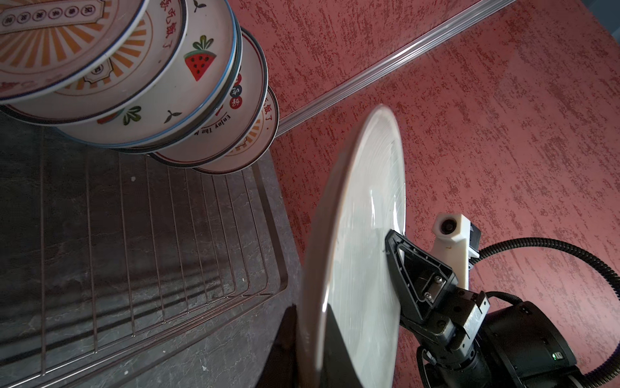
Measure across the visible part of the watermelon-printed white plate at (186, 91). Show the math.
True span ≈ 16.8 cm
Edges: (100, 147), (237, 24)
Span in pixels = sqrt((237 - 100)^2 + (147 - 24)^2) = 184 px
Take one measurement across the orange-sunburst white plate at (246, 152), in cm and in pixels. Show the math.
True span ≈ 13.9 cm
Edges: (217, 174), (278, 107)
Span in pixels = sqrt((278 - 217)^2 + (174 - 107)^2) = 91 px
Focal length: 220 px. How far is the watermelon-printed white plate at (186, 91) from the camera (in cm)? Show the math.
Depth = focal length * true span / span in pixels = 220 * 16.8 / 184 = 20.1 cm
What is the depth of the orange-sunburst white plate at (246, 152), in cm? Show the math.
Depth = focal length * true span / span in pixels = 220 * 13.9 / 91 = 33.6 cm
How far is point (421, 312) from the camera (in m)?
0.206
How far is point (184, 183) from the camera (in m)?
0.360
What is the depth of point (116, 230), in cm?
24.6
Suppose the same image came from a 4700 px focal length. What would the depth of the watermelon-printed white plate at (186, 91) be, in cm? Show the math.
Depth = focal length * true span / span in pixels = 4700 * 16.8 / 184 = 429.1 cm
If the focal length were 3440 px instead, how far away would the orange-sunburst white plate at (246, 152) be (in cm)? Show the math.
Depth = focal length * true span / span in pixels = 3440 * 13.9 / 91 = 525.5 cm
